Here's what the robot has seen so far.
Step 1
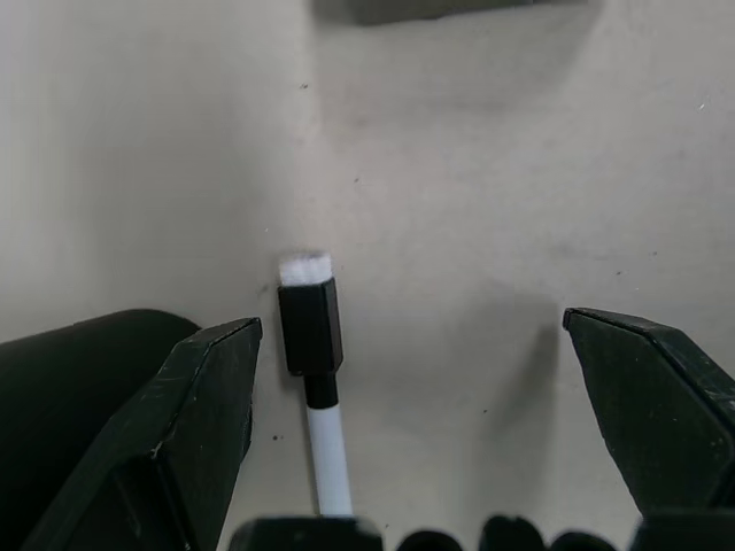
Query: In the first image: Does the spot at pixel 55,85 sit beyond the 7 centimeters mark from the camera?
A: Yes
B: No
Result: A
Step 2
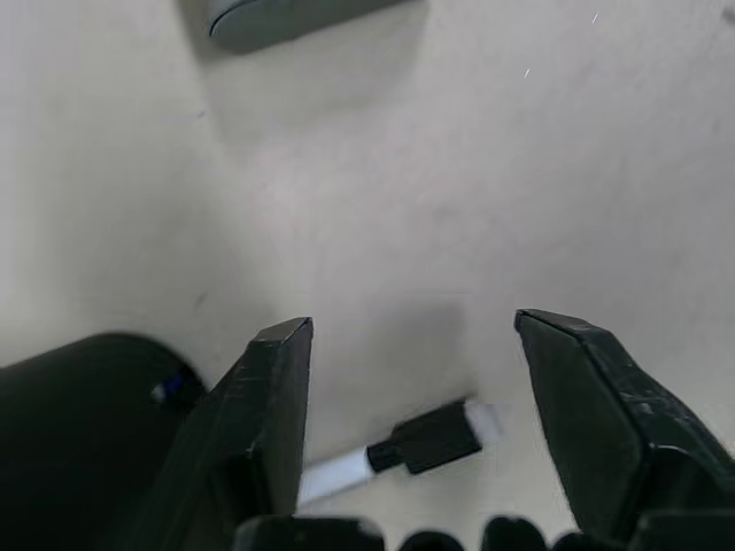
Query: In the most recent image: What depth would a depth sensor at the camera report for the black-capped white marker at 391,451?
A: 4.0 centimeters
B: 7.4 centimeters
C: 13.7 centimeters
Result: C
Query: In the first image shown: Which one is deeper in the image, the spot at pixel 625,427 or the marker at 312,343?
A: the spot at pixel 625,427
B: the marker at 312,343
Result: B
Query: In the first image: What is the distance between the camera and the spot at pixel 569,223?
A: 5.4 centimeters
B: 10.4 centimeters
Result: B
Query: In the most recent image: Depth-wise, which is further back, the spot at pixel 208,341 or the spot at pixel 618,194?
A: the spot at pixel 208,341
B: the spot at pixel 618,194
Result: A
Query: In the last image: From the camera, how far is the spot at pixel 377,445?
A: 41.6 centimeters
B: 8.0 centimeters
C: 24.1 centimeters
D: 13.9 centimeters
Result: D
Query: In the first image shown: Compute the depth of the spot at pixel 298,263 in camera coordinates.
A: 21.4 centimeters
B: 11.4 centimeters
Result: B
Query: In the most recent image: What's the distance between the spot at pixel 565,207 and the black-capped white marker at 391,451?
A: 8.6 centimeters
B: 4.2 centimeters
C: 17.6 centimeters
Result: A
